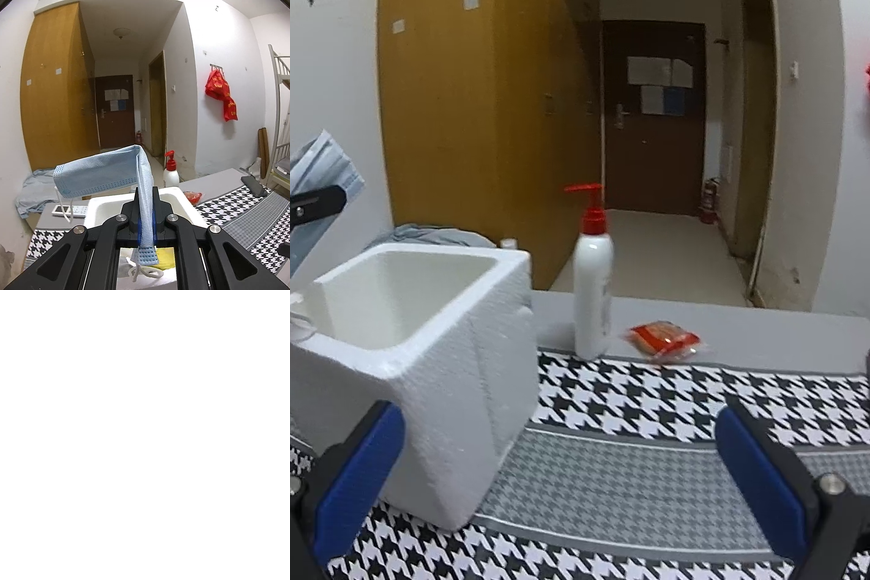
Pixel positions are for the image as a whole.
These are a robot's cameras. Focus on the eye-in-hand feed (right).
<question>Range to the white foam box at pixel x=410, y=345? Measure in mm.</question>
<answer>186 millimeters</answer>
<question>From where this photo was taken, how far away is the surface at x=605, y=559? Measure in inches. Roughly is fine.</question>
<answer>9 inches</answer>
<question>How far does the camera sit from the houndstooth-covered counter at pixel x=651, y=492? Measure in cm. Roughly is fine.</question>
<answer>28 centimeters</answer>
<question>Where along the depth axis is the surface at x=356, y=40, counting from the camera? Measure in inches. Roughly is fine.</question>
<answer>44 inches</answer>
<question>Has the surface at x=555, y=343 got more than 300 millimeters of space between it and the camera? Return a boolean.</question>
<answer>true</answer>
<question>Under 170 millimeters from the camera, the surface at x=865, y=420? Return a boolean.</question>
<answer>false</answer>
